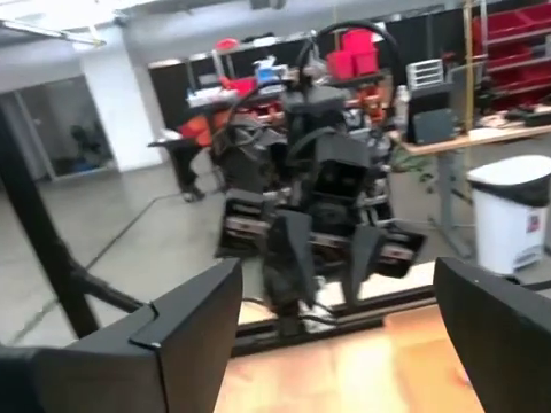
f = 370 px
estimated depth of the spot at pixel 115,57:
491.4 cm
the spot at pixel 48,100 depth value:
511.2 cm
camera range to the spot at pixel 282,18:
456.6 cm
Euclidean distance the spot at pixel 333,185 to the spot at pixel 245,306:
58.4 cm
